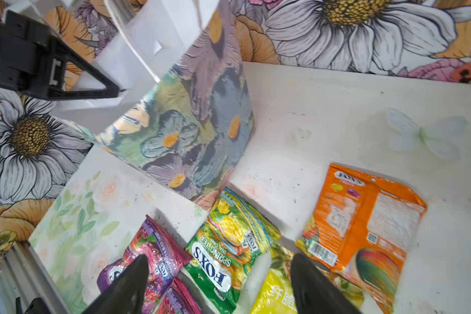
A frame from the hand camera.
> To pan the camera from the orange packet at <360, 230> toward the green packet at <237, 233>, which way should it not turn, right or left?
right
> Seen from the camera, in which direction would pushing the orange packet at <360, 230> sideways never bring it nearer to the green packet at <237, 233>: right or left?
right
